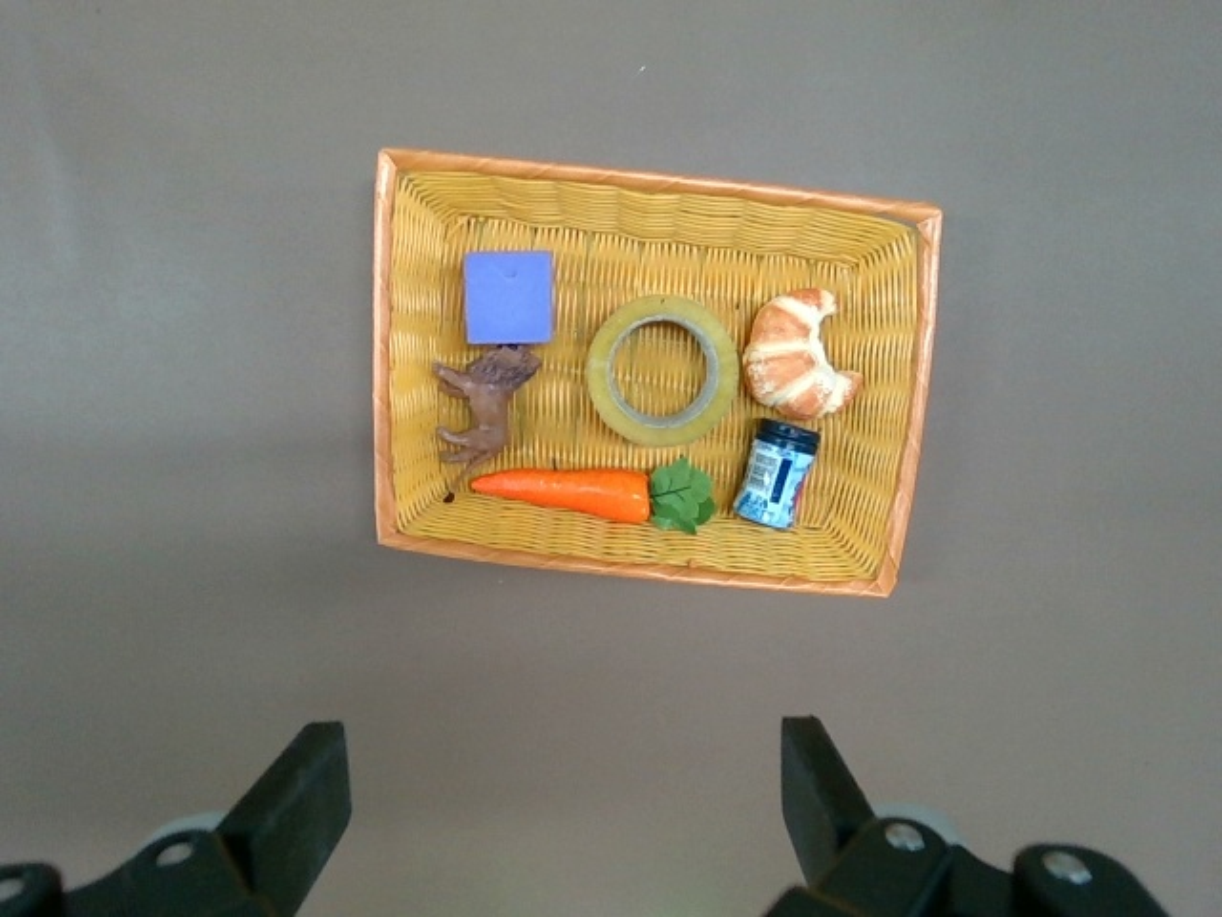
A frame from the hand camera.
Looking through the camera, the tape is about 54.7 centimetres away.
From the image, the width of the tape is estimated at 10.9 centimetres.
